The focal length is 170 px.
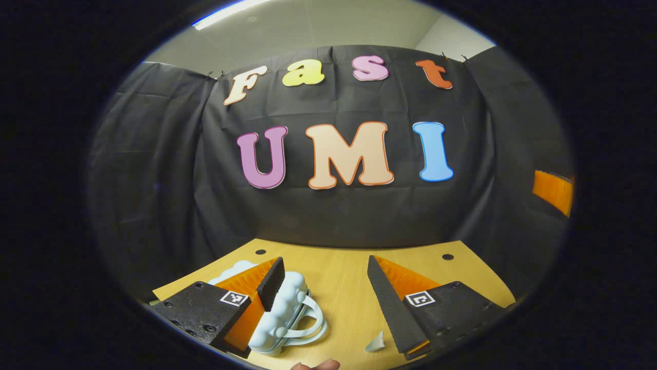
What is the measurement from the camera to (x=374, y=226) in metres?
0.664

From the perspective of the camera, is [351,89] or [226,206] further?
[226,206]

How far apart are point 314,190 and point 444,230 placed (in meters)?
0.649

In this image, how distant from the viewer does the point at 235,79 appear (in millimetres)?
711

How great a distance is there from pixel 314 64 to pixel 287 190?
754 mm

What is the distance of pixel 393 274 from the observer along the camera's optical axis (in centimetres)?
10.7

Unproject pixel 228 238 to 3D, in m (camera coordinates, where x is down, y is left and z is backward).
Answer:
(0.344, 0.603, -0.824)

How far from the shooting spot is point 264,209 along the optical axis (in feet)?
2.432

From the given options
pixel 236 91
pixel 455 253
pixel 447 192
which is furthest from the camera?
pixel 236 91

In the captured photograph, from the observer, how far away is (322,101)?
62.6 cm

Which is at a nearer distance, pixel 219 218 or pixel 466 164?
pixel 466 164

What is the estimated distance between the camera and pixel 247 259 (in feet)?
1.927

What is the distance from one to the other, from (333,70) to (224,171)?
2.664ft

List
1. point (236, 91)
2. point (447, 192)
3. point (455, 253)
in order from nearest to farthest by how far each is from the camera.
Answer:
point (455, 253), point (447, 192), point (236, 91)

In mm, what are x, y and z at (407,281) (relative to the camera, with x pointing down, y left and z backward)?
(77, -58, -91)

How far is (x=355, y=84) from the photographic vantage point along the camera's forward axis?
596 millimetres

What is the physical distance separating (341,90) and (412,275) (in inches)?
30.16

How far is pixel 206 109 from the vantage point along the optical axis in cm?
73.8

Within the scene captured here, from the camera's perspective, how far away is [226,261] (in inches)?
21.46

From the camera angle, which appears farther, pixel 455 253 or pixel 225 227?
pixel 225 227

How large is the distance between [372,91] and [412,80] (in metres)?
0.237

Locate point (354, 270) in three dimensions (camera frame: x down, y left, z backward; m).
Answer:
(0.331, -0.093, -0.510)

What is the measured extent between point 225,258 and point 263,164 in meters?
0.526
